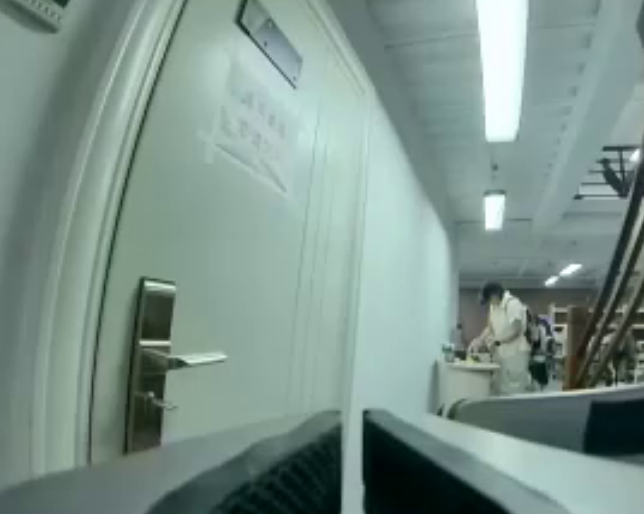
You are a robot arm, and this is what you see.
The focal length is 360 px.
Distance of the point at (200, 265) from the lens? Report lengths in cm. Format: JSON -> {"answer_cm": 67.5}
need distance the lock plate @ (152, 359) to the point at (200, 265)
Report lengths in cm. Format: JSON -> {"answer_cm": 19.5}
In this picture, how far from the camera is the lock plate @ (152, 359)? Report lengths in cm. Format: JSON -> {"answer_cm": 55.9}
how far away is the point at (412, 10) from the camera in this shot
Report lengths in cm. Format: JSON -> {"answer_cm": 149.2}
